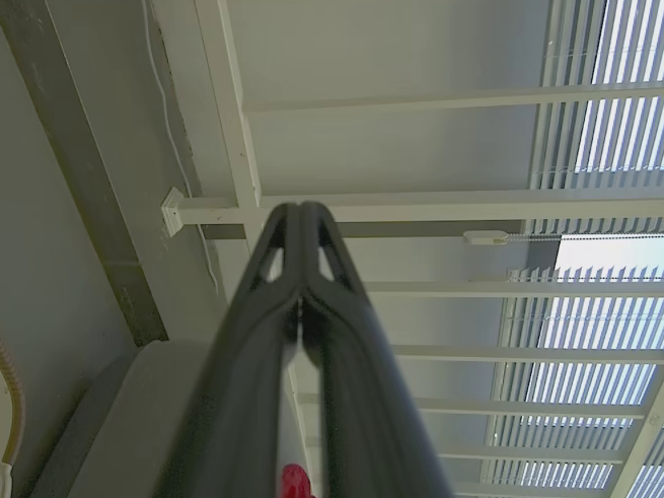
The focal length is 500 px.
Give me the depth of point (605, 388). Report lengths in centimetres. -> 122.5 centimetres
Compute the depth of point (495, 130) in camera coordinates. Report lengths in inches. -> 41.7 inches
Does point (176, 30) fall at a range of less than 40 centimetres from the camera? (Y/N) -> N
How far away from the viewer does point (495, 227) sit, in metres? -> 1.057 metres
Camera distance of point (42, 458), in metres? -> 0.682 metres
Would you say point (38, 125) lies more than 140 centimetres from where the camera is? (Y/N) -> N
